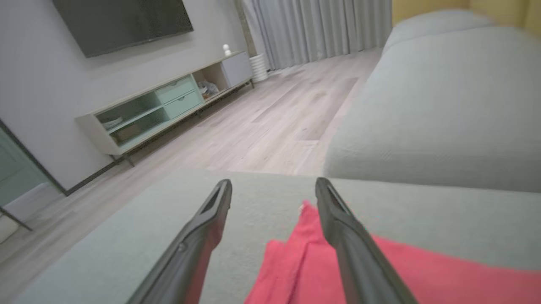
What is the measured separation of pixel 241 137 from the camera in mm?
1583

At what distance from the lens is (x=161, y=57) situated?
2157 millimetres

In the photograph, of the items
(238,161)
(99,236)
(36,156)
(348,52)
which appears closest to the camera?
(99,236)

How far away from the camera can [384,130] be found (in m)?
0.426

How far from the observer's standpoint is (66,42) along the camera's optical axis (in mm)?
1526

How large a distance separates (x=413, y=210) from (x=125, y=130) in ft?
7.384

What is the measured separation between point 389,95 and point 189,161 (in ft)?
4.278

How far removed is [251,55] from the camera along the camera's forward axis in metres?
3.031

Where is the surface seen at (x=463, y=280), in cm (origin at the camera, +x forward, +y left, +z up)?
(13.3, -13.0, -7.5)

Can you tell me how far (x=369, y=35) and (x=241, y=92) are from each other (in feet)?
6.299

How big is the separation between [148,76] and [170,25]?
59.8 centimetres

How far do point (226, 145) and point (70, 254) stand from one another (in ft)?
3.980

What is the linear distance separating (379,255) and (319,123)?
1370mm

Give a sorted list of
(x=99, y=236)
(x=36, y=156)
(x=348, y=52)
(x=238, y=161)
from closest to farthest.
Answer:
(x=99, y=236) → (x=238, y=161) → (x=36, y=156) → (x=348, y=52)

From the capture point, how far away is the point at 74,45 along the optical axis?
1.568m

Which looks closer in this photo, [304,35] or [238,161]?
[238,161]

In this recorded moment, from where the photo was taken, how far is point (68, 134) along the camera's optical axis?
5.260 feet

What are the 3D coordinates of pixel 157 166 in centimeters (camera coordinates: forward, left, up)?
(158.9, 86.7, 1.4)

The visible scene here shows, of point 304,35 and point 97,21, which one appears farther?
point 304,35

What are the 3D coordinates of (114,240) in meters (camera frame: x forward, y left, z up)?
(0.347, 0.266, -0.123)

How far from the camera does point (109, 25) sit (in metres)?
1.675

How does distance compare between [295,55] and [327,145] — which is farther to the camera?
[295,55]

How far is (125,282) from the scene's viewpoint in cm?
25.9
